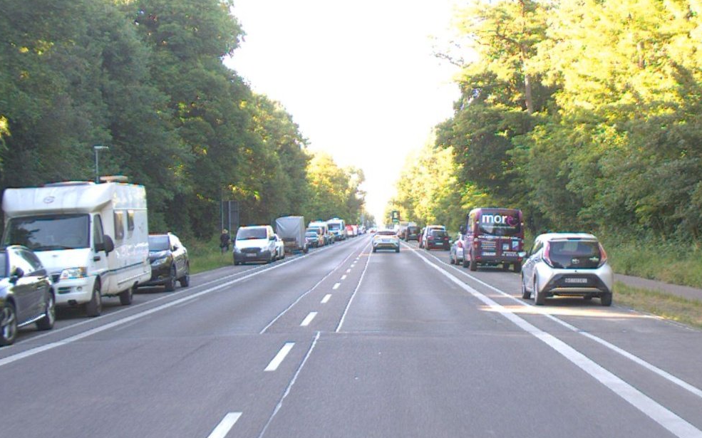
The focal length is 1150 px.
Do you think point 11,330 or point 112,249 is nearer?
point 11,330

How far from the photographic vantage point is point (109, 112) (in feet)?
188

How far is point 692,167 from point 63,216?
19757 millimetres

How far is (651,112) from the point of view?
4048cm

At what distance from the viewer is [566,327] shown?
1799 centimetres

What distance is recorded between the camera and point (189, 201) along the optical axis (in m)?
79.3

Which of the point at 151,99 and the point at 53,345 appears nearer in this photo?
the point at 53,345

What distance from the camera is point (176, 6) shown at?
245 feet

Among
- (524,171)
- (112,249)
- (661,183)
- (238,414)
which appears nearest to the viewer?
(238,414)

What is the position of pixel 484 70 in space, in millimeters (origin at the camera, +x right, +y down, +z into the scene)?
(9242, -9709, 78849)

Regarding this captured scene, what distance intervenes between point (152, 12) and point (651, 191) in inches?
1679

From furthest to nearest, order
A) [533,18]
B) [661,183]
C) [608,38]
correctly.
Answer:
1. [533,18]
2. [608,38]
3. [661,183]

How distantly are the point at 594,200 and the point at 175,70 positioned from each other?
3169 cm

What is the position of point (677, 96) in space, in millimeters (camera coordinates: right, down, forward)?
(10648, -3820, 37034)

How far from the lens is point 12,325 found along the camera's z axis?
58.0ft

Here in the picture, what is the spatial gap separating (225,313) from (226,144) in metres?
53.9

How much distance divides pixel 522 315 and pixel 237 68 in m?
62.2

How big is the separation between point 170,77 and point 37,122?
37.2 metres

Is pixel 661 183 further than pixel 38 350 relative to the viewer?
Yes

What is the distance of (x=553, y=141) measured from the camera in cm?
6372

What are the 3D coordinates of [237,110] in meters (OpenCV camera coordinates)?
(-7.31, -6.71, 75.00)

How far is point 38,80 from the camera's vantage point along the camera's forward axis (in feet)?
107

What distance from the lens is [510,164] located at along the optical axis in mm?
78418
